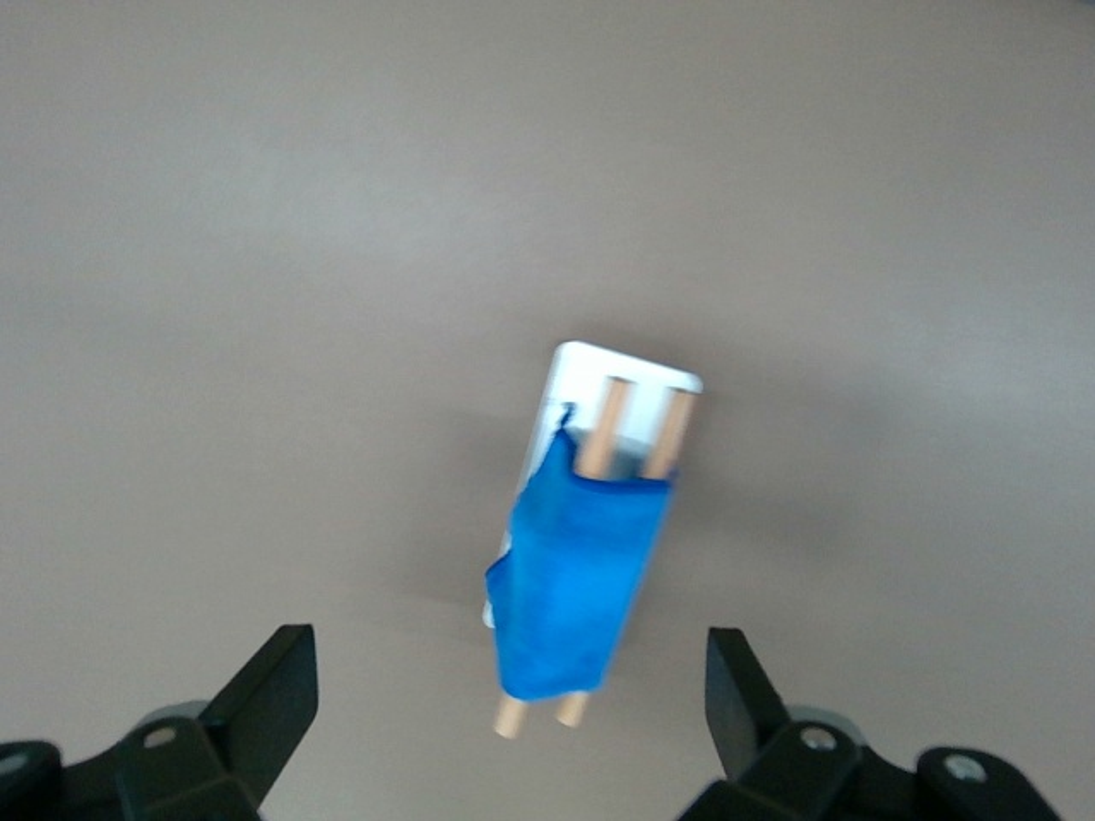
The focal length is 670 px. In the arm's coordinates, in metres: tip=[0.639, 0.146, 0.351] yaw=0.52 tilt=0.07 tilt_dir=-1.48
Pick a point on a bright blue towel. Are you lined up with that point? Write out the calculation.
Bright blue towel: at (560, 590)
Going straight down, the gripper lands at: (548, 455)
Gap right in the picture ≈ 0.007 m
Gap up in the picture ≈ -0.077 m
Picture right, in the arm's axes = (cos(yaw), sin(yaw)) = (cos(0.52), sin(0.52)) = (0.868, 0.497)
Picture up, in the arm's axes = (-sin(yaw), cos(yaw)) = (-0.497, 0.868)
Move = gap right * picture right + gap up * picture up = 0.007 * (0.868, 0.497) + (-0.077) * (-0.497, 0.868) = (0.044, -0.063) m
Goal = tip + move = (0.639, 0.146) + (0.044, -0.063) = (0.683, 0.083) m
Distance to move = sqrt(0.044^2 + (-0.063)^2) = 0.077 m
Lined up (within 0.02 m)? 0.077 >= 0.02, so no
